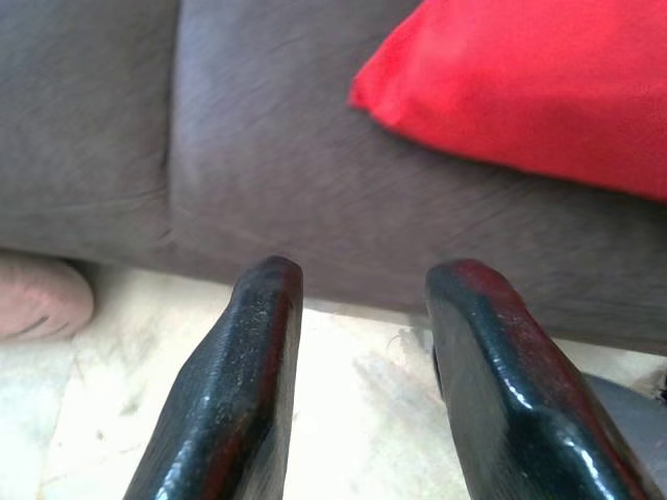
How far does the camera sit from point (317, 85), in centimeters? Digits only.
26.3

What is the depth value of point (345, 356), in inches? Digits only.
26.1

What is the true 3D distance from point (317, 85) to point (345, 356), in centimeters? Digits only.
48.7

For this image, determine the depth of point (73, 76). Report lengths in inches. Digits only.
12.1

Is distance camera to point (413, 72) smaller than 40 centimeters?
yes

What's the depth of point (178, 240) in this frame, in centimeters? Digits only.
33.2

